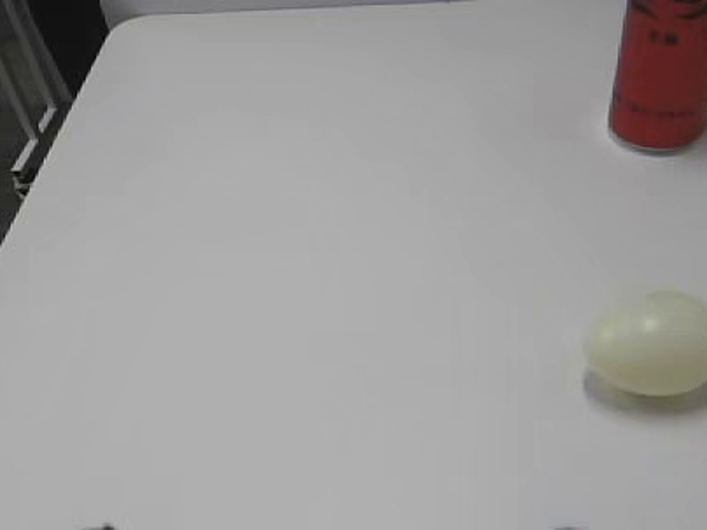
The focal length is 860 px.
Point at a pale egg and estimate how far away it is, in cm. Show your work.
Location: (653, 345)
Edges: (656, 292), (656, 397)
Apparent size = 397 - 292 = 105 px
Real size ~ 4.4 cm
Distance = focal length * real size / apparent size = 860 * 4.4 / 105 = 36.0 cm
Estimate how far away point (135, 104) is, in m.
0.561
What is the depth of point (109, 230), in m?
0.483
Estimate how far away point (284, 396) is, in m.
0.398
